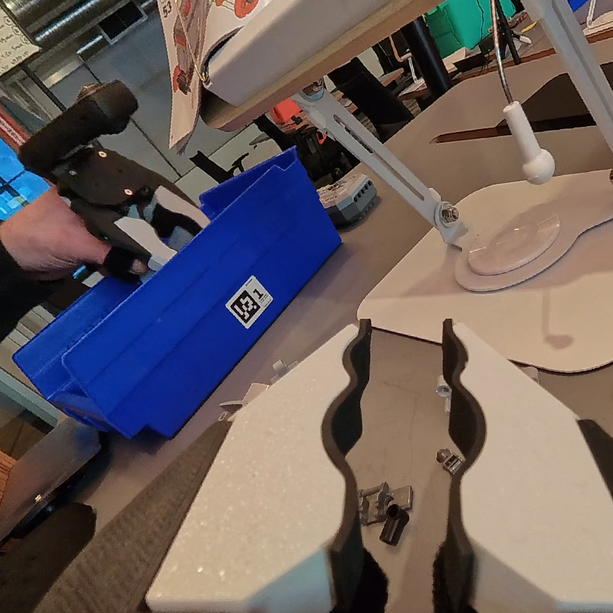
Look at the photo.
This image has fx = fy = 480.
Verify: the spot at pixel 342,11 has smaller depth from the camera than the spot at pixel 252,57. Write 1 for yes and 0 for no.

1

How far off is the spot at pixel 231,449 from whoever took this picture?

~3.5 inches

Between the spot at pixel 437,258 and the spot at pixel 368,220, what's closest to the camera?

the spot at pixel 437,258

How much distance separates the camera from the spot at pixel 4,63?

~94.3 inches

